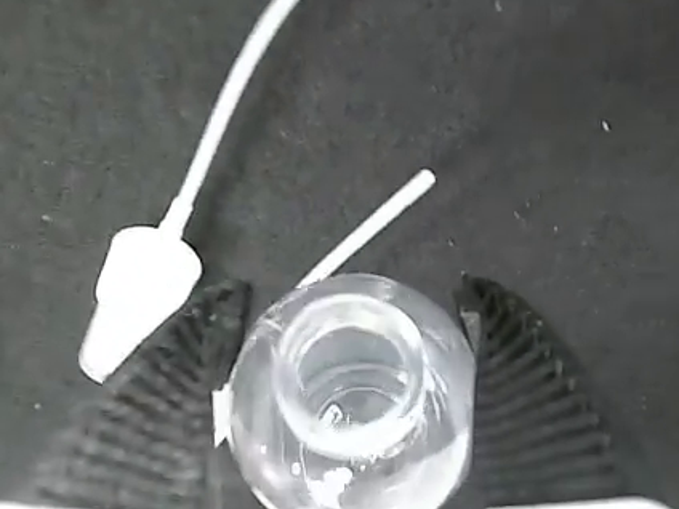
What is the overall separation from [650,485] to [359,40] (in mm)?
121

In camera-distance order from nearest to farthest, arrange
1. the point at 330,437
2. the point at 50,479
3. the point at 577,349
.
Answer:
1. the point at 50,479
2. the point at 330,437
3. the point at 577,349

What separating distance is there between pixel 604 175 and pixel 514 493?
0.115 meters

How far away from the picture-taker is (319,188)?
0.190 metres

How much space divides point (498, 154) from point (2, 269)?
14.1 cm

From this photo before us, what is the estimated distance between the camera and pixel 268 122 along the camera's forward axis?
183 millimetres

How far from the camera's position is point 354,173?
0.187m

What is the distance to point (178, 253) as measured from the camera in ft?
0.641

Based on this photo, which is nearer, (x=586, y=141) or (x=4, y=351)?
(x=586, y=141)

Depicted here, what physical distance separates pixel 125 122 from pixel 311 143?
0.156 feet

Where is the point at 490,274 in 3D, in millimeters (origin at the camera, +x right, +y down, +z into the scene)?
(41, 6, 197)

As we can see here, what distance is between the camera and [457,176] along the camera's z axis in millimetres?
185

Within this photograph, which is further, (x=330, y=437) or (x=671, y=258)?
(x=671, y=258)

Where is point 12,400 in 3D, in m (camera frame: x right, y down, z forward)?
(-0.100, 0.045, 0.233)

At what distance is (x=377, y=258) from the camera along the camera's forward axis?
19.8cm

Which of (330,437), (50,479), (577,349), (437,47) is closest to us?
(50,479)

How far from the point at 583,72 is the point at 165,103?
0.339ft

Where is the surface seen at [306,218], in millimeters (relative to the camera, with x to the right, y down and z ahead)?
(-9, -10, 195)

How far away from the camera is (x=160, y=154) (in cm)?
19.0

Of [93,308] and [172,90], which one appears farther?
[93,308]

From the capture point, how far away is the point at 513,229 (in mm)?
191

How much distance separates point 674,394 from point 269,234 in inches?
4.94

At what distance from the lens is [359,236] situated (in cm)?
19.5
